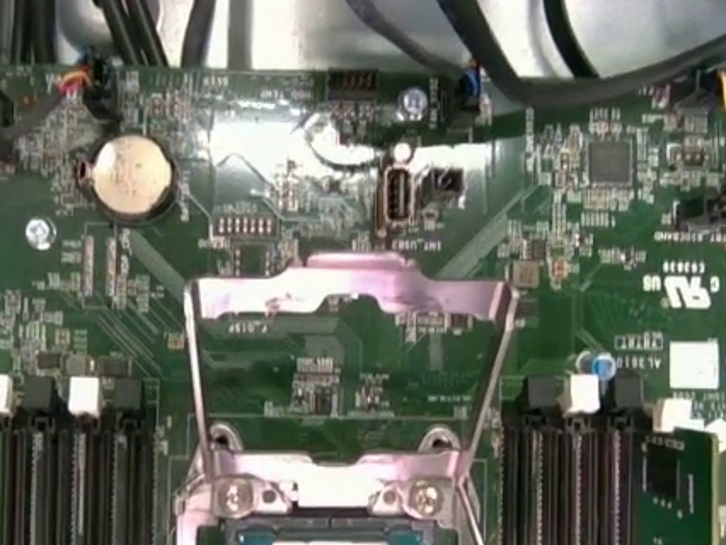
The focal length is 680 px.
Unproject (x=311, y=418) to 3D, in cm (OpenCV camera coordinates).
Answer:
(-1.3, 3.7, 16.8)

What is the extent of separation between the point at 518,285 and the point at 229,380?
77 mm

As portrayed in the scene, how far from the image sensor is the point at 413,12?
0.199 m

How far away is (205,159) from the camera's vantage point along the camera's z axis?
0.173 metres

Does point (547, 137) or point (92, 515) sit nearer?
point (92, 515)

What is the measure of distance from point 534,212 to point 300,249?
61 millimetres

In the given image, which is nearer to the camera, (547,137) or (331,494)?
(331,494)

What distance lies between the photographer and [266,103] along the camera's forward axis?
17.7 centimetres

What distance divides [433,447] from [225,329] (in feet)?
0.197

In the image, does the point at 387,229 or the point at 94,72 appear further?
the point at 387,229

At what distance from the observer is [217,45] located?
0.193 meters

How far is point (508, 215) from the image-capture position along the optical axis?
181 mm

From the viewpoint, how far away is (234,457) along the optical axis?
0.158m

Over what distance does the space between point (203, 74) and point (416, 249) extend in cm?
7.1

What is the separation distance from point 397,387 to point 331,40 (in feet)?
0.323

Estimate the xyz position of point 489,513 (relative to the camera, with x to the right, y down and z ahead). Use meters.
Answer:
(0.032, 0.061, 0.169)

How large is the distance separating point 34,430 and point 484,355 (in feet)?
0.366

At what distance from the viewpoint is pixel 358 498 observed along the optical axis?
16.1 cm

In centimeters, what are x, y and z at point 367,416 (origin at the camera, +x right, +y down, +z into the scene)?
(0.1, 3.6, 17.0)

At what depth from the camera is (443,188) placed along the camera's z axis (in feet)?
0.560

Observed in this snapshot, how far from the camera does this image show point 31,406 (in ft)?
0.471
